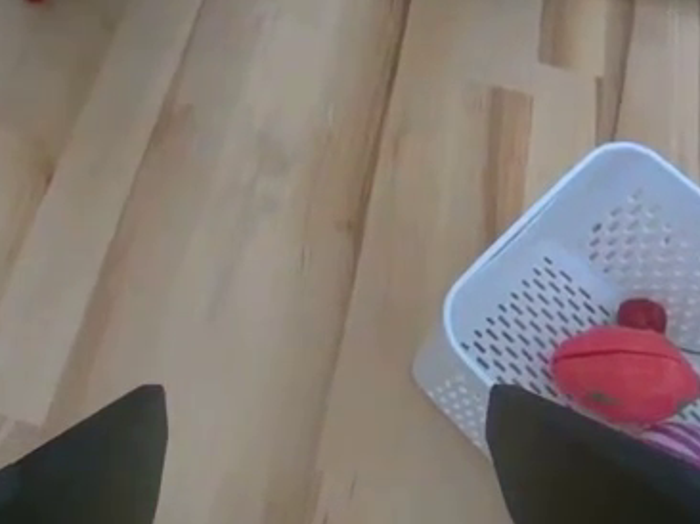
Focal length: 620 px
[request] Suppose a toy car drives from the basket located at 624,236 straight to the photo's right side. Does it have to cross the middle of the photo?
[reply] No.
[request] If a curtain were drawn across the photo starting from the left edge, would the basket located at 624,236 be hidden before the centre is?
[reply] No.
